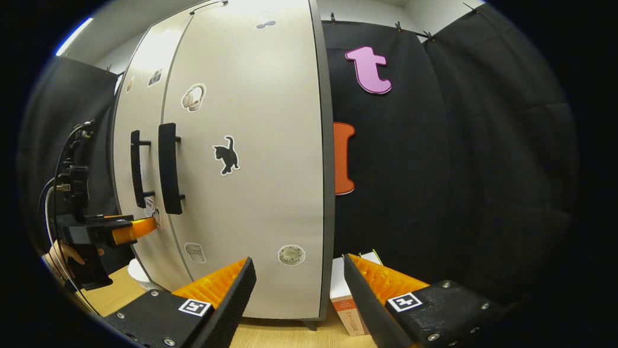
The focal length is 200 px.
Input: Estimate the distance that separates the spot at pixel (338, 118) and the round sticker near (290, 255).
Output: 66.9 cm
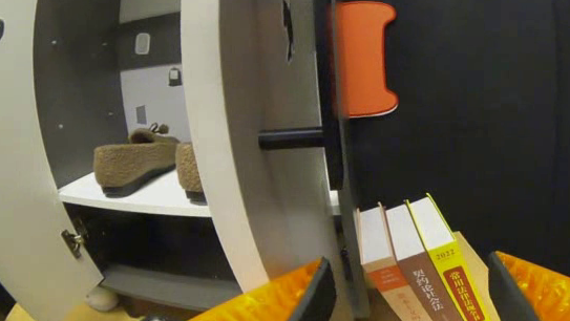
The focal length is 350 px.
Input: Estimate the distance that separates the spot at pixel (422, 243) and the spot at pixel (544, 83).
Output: 70.6 cm
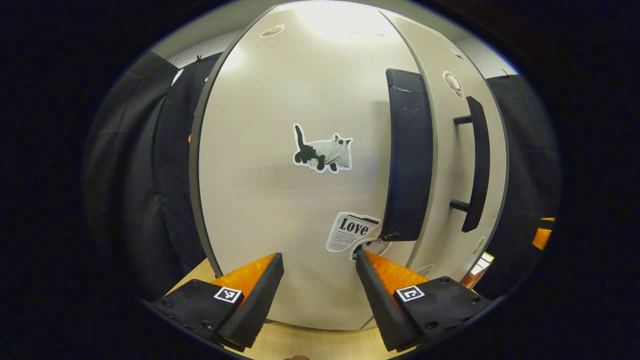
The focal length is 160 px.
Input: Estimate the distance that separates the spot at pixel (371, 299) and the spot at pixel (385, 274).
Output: 2.5 cm
